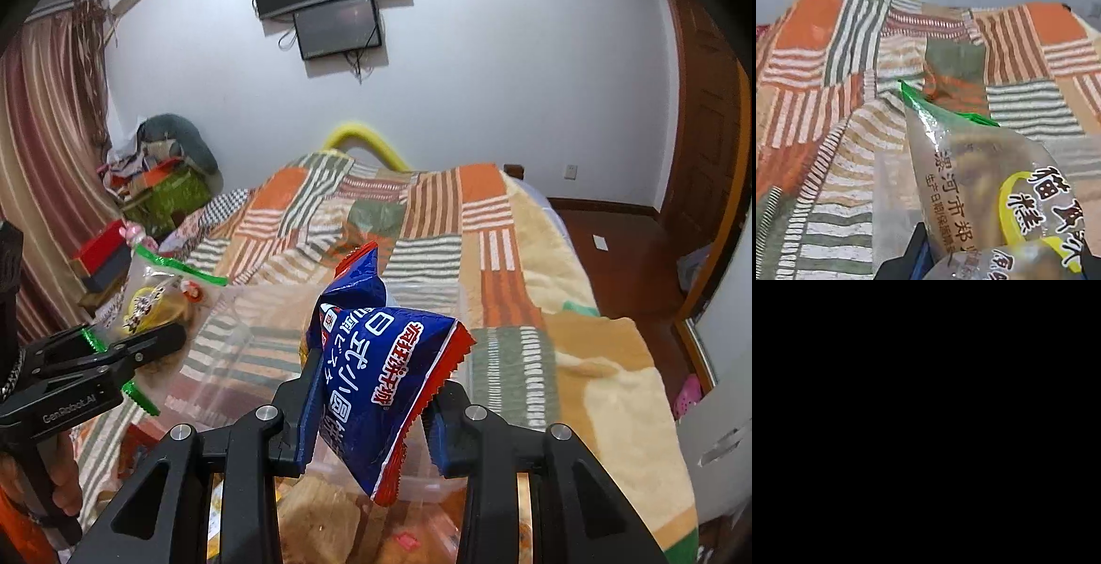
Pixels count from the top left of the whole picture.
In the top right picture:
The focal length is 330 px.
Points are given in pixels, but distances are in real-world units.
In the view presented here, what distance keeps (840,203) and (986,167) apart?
0.234 meters

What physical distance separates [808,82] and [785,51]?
0.094 metres

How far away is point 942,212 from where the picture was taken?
9.6 cm

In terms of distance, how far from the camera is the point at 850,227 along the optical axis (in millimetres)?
278

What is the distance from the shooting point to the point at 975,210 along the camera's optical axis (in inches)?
3.66

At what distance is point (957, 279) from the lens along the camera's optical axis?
0.261ft

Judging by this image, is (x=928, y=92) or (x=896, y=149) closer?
(x=896, y=149)

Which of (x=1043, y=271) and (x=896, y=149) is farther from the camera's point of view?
(x=896, y=149)

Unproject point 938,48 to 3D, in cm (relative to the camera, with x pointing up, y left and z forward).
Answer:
(15.3, -1.3, 54.4)

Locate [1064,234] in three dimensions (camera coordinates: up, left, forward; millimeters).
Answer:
(-28, -38, 86)

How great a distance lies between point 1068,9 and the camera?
65.9cm

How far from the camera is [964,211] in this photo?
94 millimetres

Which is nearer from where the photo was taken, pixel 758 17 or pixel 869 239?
pixel 869 239

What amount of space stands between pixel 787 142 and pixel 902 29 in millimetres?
328

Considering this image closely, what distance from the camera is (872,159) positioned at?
0.364 meters

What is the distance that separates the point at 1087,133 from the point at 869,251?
1.081ft

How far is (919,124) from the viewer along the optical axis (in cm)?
10.6

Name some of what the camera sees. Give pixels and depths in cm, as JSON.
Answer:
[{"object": "striped patchwork blanket", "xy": [795, 133], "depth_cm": 47.7}]
